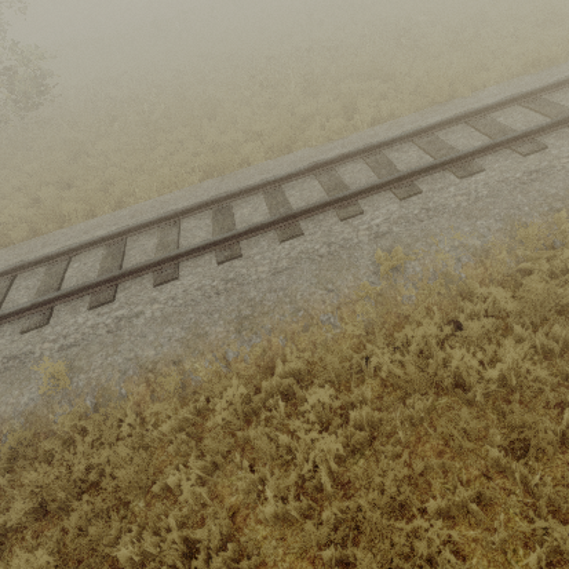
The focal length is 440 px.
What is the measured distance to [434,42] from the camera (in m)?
14.0

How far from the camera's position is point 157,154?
42.4ft

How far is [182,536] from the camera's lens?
4757 millimetres

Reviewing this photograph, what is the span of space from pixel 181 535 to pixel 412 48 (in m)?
15.3

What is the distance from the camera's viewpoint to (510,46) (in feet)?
41.5

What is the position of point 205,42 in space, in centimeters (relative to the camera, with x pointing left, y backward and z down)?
(460, -2648, -1463)

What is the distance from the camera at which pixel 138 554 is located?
4881 mm

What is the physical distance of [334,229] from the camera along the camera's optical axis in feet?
23.8

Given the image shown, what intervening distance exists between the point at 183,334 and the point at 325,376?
226 cm

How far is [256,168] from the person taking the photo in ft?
33.8

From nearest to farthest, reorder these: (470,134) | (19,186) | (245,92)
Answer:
1. (470,134)
2. (19,186)
3. (245,92)

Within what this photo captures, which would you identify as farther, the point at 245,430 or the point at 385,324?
the point at 385,324

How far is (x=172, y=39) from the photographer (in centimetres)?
2978

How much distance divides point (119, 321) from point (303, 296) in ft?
9.64

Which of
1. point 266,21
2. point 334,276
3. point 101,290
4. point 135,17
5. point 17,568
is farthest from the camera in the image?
point 135,17

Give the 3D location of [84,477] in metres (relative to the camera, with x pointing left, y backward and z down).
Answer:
(2.29, -5.57, 2.23)

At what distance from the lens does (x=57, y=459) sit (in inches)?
223

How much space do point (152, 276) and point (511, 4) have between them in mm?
16837

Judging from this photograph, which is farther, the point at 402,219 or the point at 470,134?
the point at 470,134

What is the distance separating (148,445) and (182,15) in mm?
34572
